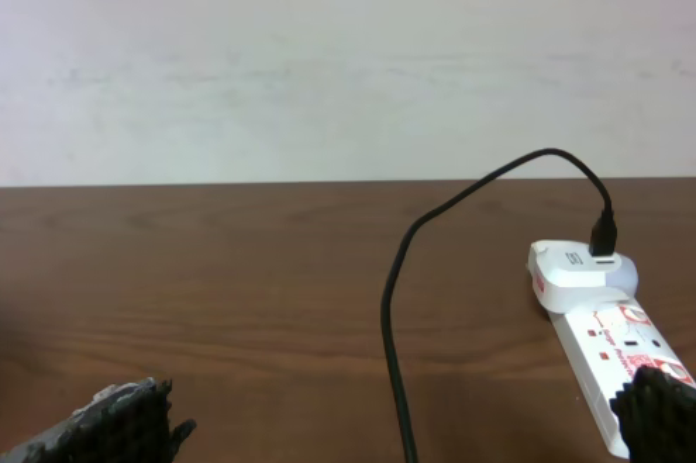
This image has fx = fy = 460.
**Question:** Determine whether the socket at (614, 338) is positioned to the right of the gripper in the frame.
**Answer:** yes

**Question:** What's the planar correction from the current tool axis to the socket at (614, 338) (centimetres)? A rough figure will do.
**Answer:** Move 16 cm to the right and 11 cm down.

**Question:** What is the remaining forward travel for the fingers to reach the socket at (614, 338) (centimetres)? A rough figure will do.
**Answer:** Roughly 19 cm ahead of the tips.

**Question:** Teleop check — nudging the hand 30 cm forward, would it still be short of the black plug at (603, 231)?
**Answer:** no

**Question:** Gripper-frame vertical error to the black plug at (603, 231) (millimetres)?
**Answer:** Move 54 mm down.

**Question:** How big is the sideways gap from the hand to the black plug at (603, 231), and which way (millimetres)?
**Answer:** Estimate: 158 mm to the right.

